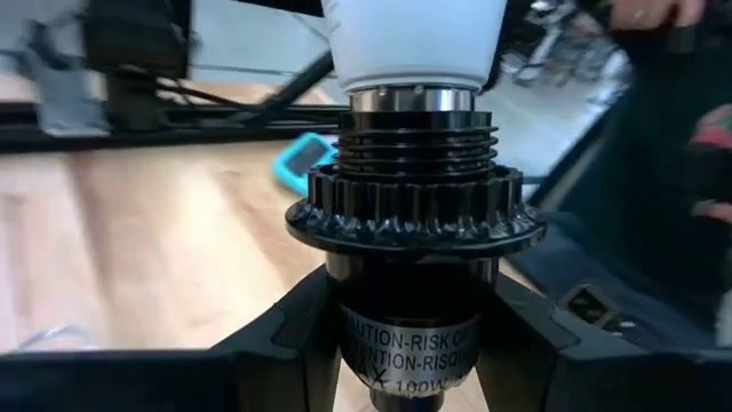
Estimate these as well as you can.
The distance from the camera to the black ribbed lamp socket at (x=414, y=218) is 7 centimeters.
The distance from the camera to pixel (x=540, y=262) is 54 centimeters.
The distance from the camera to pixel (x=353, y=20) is 7 centimeters.
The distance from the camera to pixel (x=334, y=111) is 65 centimeters.
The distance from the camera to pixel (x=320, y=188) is 8 centimeters.
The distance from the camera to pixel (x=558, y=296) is 48 centimeters.
